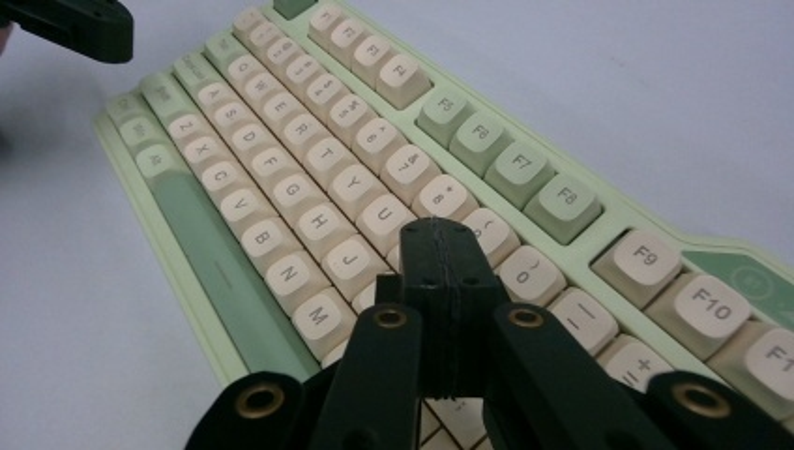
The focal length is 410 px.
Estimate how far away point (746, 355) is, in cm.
10.0
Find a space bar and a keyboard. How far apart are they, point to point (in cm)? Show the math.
Space bar: at (272, 347), depth ≈ 12.7 cm
Keyboard: at (304, 137), depth ≈ 16.7 cm
Gap in the image plane ≈ 7.4 cm
Depth gap = 16.7 − 12.7 = 4.0 cm
Total distance = √(gap in the image plane² + depth gap²) = √(7.4² + 4.0²) = 8.4 cm
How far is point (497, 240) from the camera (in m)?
0.13
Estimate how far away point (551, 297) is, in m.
0.12
